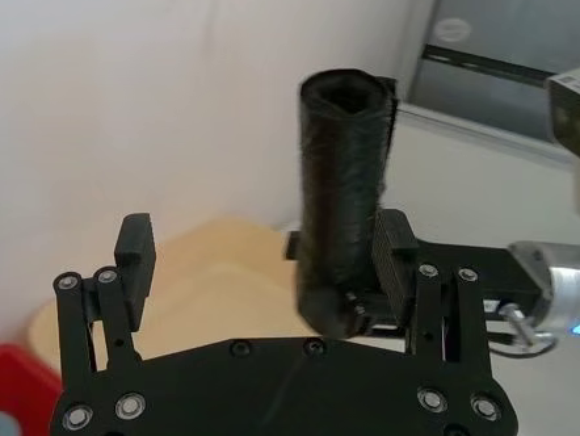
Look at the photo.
Question: What is the true 3D distance from pixel 417,30 to pixel 377,382? In centimetres, please.
Answer: The distance is about 119.6 centimetres.

Question: How far from the camera would you say pixel 68,53 is? In centimetres, please.
Answer: 39.9 centimetres.

Question: depth from camera for pixel 470,197
In centimetres, please.
Answer: That's 97.7 centimetres.

